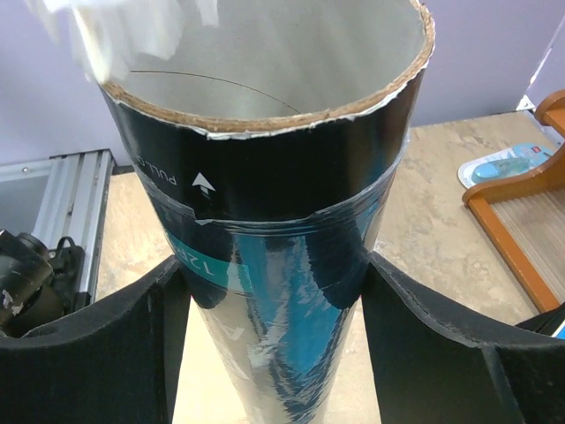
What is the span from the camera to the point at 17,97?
0.544m

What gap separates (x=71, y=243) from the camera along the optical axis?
504 millimetres

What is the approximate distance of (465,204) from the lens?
528 millimetres

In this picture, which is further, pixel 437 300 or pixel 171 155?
pixel 437 300

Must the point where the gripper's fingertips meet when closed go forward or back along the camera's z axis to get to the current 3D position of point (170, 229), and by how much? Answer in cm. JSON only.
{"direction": "back", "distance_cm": 6.2}

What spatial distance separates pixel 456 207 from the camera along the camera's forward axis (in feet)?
1.766

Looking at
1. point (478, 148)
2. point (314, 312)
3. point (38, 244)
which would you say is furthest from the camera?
point (478, 148)

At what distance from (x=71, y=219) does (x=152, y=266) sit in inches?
6.23

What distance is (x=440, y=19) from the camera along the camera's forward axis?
556 millimetres

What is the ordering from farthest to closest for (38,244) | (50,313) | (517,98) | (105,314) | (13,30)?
1. (517,98)
2. (13,30)
3. (50,313)
4. (38,244)
5. (105,314)

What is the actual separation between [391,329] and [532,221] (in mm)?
516

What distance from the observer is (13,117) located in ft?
1.859

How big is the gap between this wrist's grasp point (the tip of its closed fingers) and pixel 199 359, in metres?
0.318

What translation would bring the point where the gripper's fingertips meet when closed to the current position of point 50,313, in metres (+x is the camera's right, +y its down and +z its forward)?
(-0.253, 0.094, 0.266)

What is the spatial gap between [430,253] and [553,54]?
0.418 m

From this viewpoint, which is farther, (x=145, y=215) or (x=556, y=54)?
(x=556, y=54)

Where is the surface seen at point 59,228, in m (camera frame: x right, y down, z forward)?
(-0.317, 0.023, 0.540)

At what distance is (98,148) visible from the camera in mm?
632

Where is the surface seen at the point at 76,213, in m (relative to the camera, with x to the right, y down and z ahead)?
(-0.301, 0.002, 0.555)

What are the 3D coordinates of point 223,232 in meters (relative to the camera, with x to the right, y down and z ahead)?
(-0.012, 0.004, 0.076)

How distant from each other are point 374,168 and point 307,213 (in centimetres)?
1.5

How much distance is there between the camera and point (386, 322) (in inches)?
4.32

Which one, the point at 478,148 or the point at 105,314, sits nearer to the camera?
the point at 105,314

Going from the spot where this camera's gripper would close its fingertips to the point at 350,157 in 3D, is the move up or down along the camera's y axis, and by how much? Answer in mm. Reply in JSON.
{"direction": "up", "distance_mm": 27}

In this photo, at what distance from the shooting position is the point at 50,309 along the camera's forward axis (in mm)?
415

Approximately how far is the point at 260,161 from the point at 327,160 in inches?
0.42
